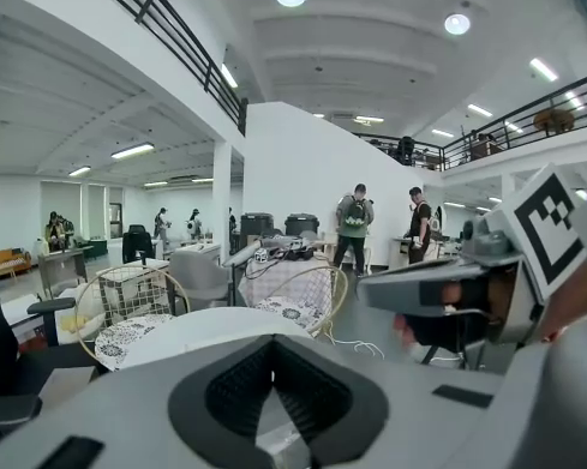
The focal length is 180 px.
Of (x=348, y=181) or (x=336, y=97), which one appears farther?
(x=336, y=97)

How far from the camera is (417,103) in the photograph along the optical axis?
213.68 inches

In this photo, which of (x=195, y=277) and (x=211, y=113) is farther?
(x=211, y=113)

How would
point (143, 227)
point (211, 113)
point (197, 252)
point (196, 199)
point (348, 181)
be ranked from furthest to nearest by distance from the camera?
point (196, 199), point (348, 181), point (143, 227), point (211, 113), point (197, 252)

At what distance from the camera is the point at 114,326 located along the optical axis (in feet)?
1.774

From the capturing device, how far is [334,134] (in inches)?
144.64

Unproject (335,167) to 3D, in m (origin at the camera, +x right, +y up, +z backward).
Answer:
(0.893, 1.414, -3.720)

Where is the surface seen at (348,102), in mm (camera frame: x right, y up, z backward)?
(2200, 5080, -6156)

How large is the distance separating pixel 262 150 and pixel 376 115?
19.299 ft

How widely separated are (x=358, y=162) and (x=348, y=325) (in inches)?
128.02

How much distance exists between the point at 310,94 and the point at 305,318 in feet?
24.501

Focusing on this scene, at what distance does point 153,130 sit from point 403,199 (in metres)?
5.145

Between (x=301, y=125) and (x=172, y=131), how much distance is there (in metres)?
2.621

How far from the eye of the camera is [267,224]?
330.2 cm

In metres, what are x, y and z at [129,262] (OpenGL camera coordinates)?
(-2.982, -0.463, -2.516)

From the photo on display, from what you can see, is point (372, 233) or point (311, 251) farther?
point (372, 233)

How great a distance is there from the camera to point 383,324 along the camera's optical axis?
70.53 inches

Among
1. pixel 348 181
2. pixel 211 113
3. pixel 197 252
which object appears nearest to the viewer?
pixel 197 252

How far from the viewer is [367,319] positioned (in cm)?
188.9

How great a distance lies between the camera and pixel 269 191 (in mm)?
3824

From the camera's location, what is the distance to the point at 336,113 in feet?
22.096

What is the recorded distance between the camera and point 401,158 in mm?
5263

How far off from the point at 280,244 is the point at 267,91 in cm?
605.2
